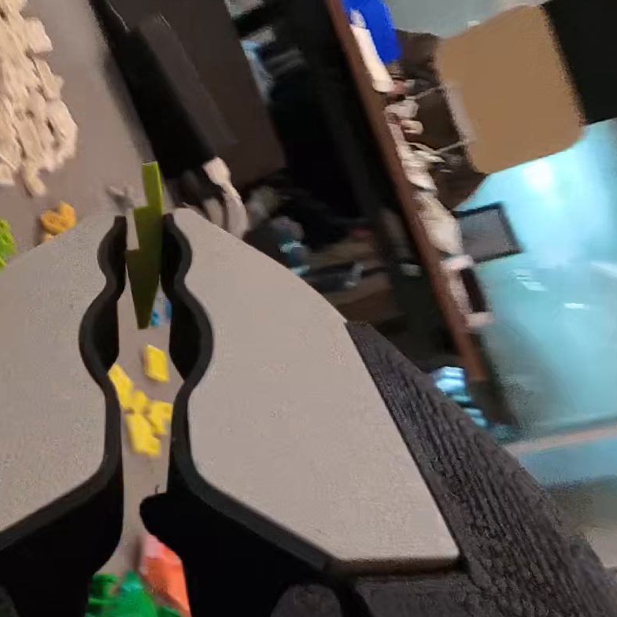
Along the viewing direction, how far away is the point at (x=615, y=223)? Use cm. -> 387.6 centimeters.
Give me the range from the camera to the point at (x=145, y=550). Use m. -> 0.257 meters.
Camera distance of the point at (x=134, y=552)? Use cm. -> 25.8 centimeters.
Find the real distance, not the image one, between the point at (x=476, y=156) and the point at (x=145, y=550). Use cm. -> 151.7 centimeters.
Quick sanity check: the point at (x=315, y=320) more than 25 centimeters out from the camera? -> No.
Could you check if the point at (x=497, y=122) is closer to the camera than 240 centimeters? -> Yes.
